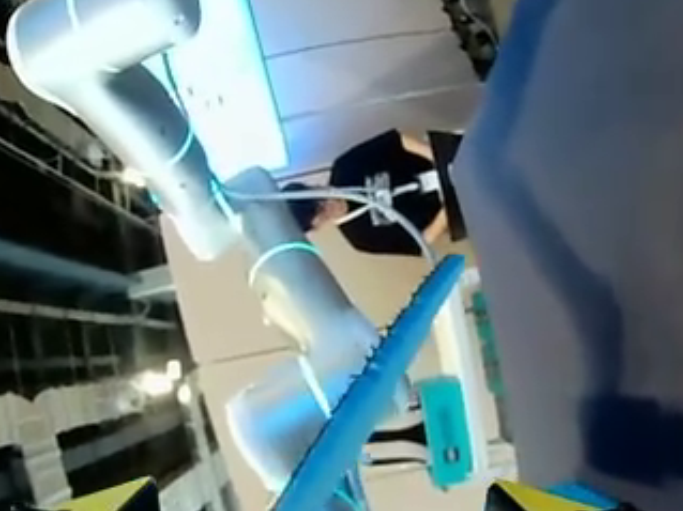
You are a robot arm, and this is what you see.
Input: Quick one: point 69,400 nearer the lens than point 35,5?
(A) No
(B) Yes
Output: A
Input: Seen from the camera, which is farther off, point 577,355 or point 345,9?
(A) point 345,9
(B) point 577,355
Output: A
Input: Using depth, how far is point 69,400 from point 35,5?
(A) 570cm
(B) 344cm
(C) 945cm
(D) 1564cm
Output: A
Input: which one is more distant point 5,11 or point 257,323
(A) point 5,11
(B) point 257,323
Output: A
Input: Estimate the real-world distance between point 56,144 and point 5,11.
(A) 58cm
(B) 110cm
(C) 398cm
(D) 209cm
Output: D
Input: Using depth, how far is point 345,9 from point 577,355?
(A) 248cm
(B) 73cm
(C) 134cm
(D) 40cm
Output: A
